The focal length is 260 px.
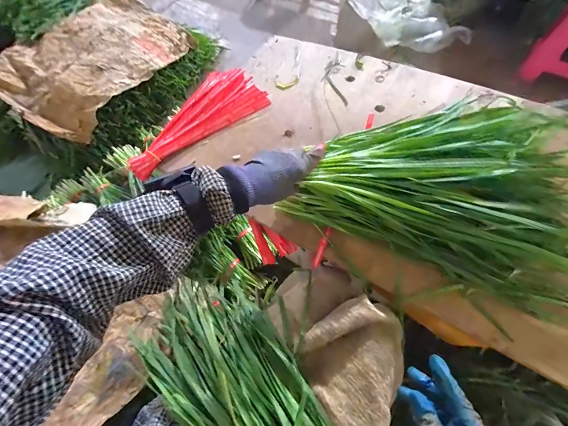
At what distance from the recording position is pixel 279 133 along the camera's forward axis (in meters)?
0.559

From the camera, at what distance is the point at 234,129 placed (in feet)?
1.902

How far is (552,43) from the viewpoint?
94.7 cm

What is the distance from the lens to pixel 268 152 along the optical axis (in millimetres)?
394

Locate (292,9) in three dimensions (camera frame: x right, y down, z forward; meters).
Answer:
(0.051, -1.148, 1.452)

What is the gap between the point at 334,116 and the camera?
1.863 feet

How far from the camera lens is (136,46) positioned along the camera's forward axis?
101.2 centimetres

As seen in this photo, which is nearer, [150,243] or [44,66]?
[150,243]

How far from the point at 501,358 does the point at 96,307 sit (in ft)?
2.407

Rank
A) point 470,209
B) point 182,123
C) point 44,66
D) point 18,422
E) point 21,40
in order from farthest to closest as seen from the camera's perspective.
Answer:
point 21,40
point 44,66
point 182,123
point 470,209
point 18,422

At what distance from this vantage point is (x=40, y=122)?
872 millimetres

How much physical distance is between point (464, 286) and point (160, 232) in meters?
0.432

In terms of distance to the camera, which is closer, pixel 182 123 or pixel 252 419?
pixel 252 419

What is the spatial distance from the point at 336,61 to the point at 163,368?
745mm

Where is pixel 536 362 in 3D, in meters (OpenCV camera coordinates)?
(0.356, 0.210, 0.360)

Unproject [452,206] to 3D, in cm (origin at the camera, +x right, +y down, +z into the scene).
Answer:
(26.1, -1.0, 39.7)

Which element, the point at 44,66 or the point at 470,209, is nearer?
the point at 470,209

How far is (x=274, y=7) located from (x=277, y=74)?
1.180 metres

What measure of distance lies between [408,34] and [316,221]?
1251 millimetres

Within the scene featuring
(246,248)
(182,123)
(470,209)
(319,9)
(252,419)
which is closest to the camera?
(252,419)

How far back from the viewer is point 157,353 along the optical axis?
1.440 feet

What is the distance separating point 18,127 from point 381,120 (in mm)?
1361

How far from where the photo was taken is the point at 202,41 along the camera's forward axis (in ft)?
4.054
